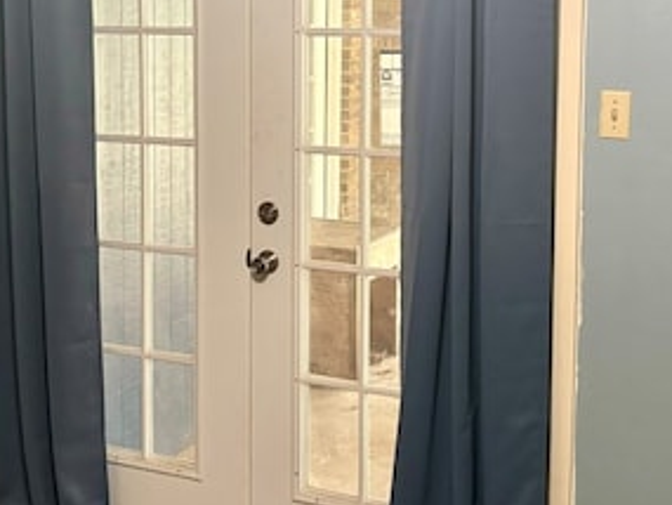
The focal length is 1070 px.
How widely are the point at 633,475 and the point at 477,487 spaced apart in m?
0.36

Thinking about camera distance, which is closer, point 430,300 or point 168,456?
point 430,300

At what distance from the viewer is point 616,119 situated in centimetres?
247

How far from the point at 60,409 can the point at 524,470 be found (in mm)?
1302

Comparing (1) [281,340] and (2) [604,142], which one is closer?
(2) [604,142]

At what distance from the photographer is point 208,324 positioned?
119 inches

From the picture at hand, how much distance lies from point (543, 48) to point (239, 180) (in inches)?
35.8

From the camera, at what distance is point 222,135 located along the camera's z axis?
2889mm

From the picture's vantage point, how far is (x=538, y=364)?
102 inches

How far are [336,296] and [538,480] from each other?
679mm

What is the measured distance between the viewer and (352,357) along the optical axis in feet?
9.48

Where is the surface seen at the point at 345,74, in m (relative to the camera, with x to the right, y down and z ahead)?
(0.02, -0.46, 2.72)

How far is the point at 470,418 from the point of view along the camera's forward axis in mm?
2622

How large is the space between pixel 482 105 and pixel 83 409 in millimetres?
1449

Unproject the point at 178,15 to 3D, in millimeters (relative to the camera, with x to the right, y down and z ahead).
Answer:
(-435, -651, 2884)

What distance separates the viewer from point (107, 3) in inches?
116

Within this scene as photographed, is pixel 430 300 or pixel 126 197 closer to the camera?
pixel 430 300

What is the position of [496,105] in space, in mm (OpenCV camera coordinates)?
(366, -339, 2458)

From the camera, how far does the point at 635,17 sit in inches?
94.9

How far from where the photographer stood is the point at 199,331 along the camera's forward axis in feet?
10.0

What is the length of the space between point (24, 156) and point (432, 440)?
4.40ft
